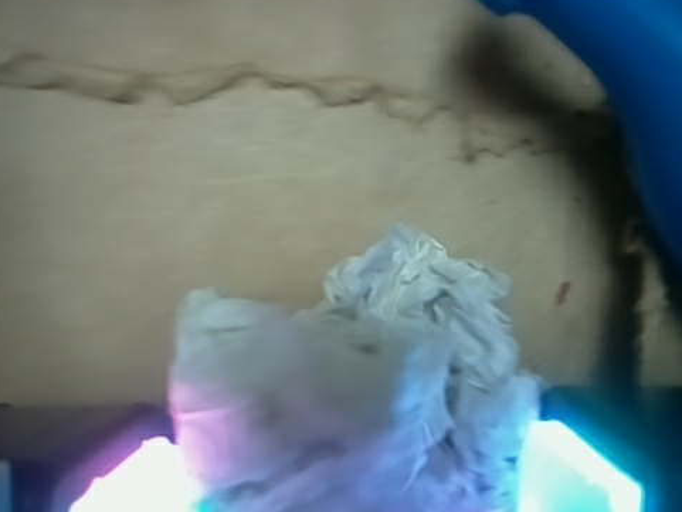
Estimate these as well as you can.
How far from the camera would you say the spot at pixel (x=294, y=180) is? [inches] Leave out the unit.
2.8
i need the depth for the spot at pixel (x=566, y=223)
[inches] Leave out the unit.
3.0
Depth to the spot at pixel (x=182, y=221), please. [inches] Leave out the unit.
2.7
Can you measure the spot at pixel (x=591, y=126) to the spot at pixel (x=566, y=223)? [inches] Leave out the unit.
0.6
Range to the spot at pixel (x=591, y=126)? [inches] Leave out the unit.
3.0
